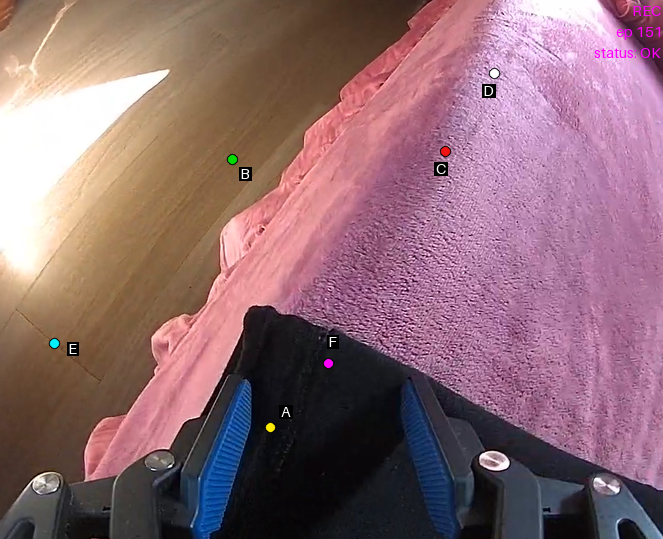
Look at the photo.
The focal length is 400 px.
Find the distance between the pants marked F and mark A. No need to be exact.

3cm

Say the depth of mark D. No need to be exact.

20cm

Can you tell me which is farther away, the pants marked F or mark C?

Mark C

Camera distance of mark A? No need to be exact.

11cm

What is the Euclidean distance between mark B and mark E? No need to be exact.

40cm

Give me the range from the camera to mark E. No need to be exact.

44cm

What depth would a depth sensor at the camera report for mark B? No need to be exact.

61cm

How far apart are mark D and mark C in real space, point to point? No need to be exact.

8cm

